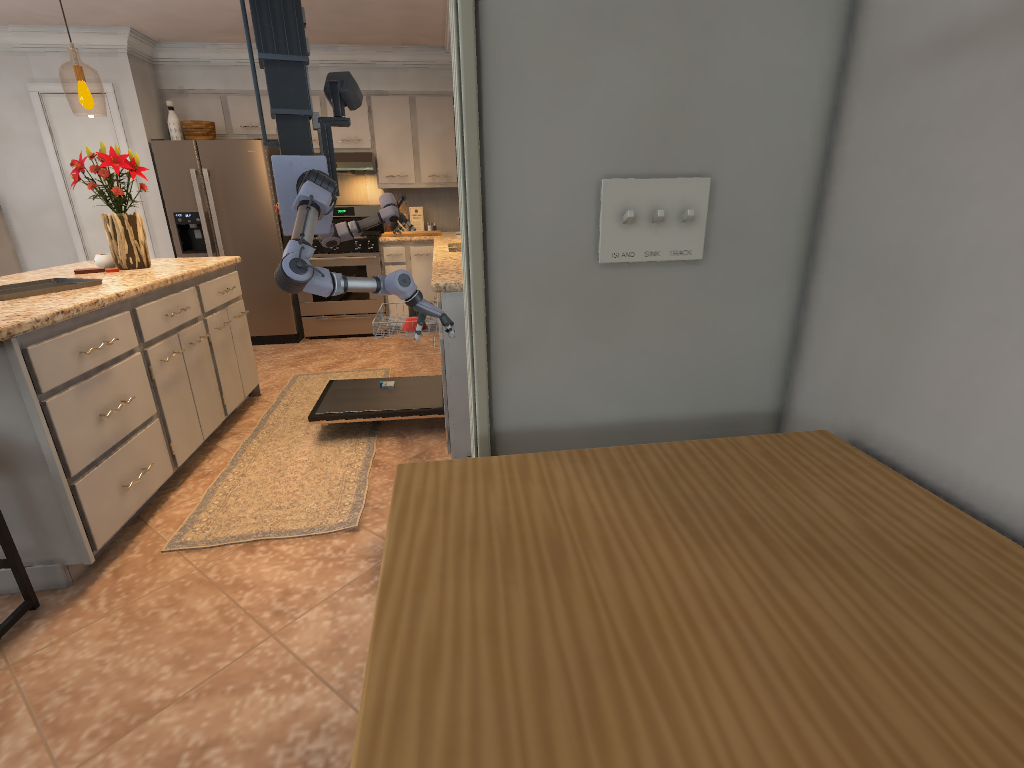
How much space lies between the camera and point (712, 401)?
0.901 meters

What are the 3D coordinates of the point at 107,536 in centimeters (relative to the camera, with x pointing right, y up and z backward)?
(-144.8, -54.6, -184.9)

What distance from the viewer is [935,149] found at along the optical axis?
2.018 feet

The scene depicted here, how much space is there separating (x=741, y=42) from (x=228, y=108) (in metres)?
4.965

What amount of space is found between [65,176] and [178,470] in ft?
10.536

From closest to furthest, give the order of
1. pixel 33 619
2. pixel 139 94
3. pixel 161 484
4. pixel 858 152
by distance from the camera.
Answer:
pixel 858 152
pixel 33 619
pixel 161 484
pixel 139 94

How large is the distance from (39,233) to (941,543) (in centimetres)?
580.3

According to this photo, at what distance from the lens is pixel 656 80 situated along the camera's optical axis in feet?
2.352

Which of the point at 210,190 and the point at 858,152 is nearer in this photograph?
the point at 858,152

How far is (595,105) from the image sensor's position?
2.352ft

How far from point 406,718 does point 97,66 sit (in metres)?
5.341

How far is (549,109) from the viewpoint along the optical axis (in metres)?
0.711

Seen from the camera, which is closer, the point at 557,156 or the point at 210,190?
the point at 557,156

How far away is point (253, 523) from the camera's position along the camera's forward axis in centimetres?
210.3

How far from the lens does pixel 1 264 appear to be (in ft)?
13.340

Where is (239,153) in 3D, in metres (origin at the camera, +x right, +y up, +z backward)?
(-2.187, 1.850, -4.146)

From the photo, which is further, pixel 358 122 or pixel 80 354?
pixel 358 122

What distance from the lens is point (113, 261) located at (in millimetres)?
2703

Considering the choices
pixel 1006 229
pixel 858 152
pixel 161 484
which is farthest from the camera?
pixel 161 484

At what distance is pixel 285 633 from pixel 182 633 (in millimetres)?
318

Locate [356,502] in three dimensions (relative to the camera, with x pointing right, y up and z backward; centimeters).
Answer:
(-67.0, -51.1, -222.7)

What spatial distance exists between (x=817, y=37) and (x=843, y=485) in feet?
2.031

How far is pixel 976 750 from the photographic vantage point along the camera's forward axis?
1.085 feet
